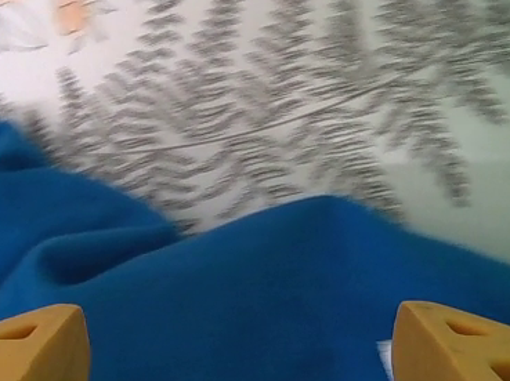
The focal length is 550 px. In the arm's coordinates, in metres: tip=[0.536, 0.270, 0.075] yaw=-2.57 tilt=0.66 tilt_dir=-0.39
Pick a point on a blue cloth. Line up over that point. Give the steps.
Blue cloth: pixel (234, 334)
Going straight down, the gripper lands at: (303, 290)
Error right in the picture ≈ -0.015 m
Error up in the picture ≈ -0.010 m
Picture right, in the arm's axes = (cos(yaw), sin(yaw)) = (cos(-2.57), sin(-2.57)) = (-0.841, -0.541)
Picture up, in the arm's axes = (-sin(yaw), cos(yaw)) = (0.541, -0.841)
Move = error right × picture right + error up × picture up = -0.015 × (-0.841, -0.541) + (-0.010) × (0.541, -0.841) = (0.007, 0.017) m
Goal = tip + move = (0.536, 0.270) + (0.007, 0.017) = (0.543, 0.287) m
Length of the move = √(0.007² + 0.017²) = 0.018 m
Lined up before moving (within 0.02 m)? 0.018 < 0.02, so yes
